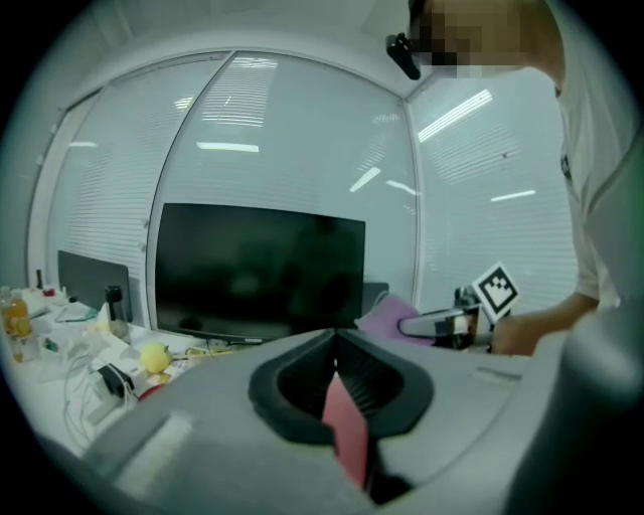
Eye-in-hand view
(1) Do you think the point at [390, 221] or the cloth @ [383, 315] is closer to the camera?
Solution: cloth @ [383, 315]
(2) Find out if the point at [422, 280] is farther than 0.34 m from the camera
Reply YES or NO.
Solution: YES.
(3) Judging from the image, how far is the cloth @ [383, 315] from the point at [194, 222]? Answer in m. Digits only.
Solution: 0.513
(4) Tell me the distance from the camera to the point at [370, 193]. Answer in m. Digits only.
Solution: 0.694
(5) Say which is nearer to the lens: the point at [314, 369] or the point at [194, 222].
Solution: point at [314, 369]
